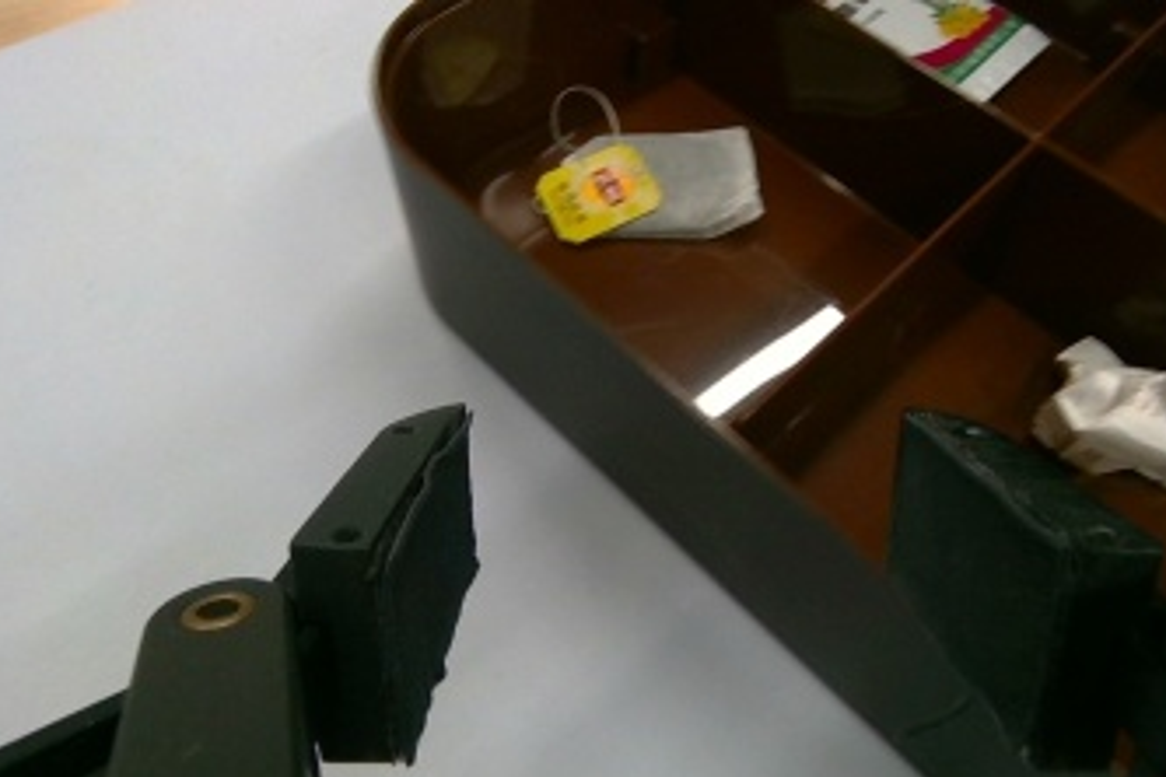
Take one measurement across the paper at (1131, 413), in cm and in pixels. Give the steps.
Physical size ~ 2.7 cm
Edges: (1108, 474), (1148, 369)
Apparent size = sqrt((1148 - 1108)**2 + (474 - 369)**2) = 112 px
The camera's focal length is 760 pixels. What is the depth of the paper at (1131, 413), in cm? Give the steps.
Depth = focal length * physical size / apparent size = 760 * 2.7 / 112 = 18.3 cm
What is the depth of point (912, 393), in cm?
20.7
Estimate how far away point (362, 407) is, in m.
0.20
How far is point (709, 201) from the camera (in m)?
0.22
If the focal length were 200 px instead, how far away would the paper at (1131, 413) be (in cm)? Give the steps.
Depth = focal length * physical size / apparent size = 200 * 2.7 / 112 = 4.8 cm
